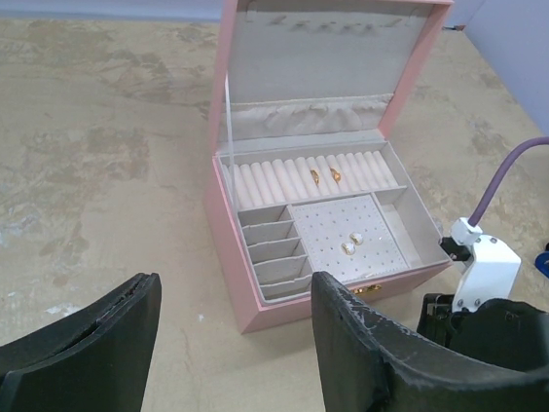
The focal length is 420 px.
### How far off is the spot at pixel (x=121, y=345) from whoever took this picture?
10.2 cm

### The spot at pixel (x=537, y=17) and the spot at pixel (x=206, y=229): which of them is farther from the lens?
the spot at pixel (x=537, y=17)

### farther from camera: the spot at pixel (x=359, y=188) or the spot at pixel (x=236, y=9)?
the spot at pixel (x=359, y=188)

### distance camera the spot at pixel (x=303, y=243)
41.8 cm

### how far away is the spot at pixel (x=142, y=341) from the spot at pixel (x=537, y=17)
95.4 cm

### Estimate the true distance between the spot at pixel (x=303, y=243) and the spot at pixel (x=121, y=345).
32.4 cm

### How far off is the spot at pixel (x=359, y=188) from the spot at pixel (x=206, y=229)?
18.4 cm

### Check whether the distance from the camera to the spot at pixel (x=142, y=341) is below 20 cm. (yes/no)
yes

